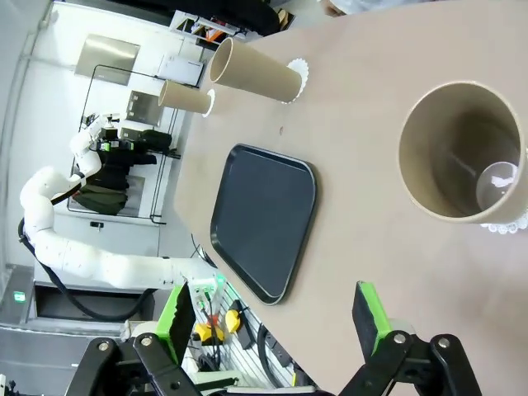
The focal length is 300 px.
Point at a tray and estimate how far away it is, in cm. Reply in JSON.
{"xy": [265, 208], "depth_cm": 58.4}
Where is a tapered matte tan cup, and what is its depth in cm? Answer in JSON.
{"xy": [239, 68], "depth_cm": 45.4}
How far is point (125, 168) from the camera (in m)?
3.604
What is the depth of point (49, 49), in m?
2.697
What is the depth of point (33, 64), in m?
2.650
